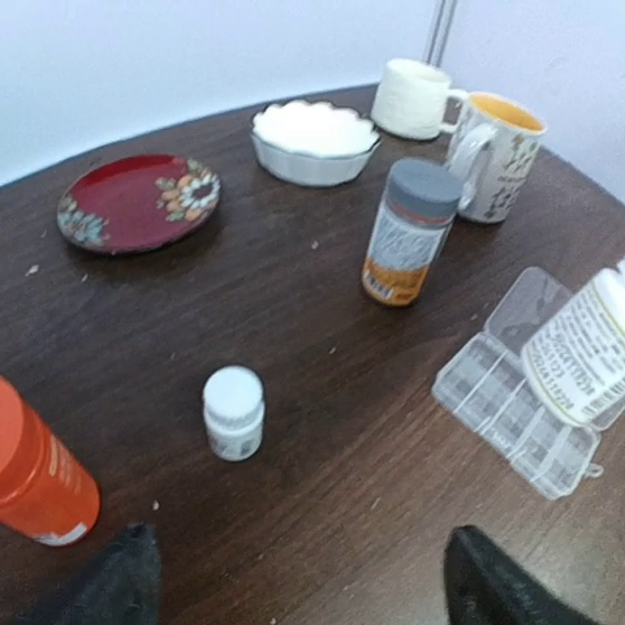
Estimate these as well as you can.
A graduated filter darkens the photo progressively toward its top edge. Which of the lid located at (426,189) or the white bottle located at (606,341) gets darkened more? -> The lid
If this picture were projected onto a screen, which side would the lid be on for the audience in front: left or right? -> Right
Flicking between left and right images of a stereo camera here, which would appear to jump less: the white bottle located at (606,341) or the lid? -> The lid
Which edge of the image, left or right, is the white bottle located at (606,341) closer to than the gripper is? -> Right
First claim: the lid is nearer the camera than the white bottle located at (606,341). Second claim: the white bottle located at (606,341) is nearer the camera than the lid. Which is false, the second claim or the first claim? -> The first claim
